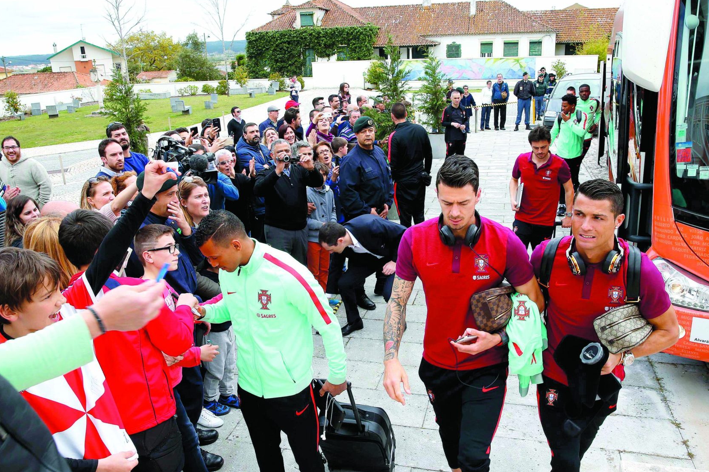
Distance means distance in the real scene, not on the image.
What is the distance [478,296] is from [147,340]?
5.82 feet

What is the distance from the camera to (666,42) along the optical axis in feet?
15.2

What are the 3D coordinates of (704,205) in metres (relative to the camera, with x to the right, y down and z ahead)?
(2.82, -0.24, 4.45)

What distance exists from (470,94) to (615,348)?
49.8ft

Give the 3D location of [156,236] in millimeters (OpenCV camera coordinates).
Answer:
(-1152, 1, 3182)

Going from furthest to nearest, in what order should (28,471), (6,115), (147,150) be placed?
1. (6,115)
2. (147,150)
3. (28,471)

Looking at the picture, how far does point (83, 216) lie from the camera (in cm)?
295

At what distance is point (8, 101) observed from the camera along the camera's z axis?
35.9 m

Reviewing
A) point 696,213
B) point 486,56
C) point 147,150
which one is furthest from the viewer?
point 486,56

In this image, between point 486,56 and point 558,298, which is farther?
point 486,56

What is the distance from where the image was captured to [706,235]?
4.39 metres

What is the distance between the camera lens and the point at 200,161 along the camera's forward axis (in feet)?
16.8

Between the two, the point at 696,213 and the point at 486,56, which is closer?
the point at 696,213

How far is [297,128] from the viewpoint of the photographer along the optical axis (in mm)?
11094

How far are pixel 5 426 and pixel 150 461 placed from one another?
6.25 feet

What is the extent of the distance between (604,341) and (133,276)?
3.05 metres

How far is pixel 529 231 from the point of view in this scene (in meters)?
6.74

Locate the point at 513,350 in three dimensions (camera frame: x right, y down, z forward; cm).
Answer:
(84, 60, 290)

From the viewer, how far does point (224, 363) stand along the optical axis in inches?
189

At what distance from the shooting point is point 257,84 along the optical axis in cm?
4690

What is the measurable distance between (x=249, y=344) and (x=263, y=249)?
557 millimetres

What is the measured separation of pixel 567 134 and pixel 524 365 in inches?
307
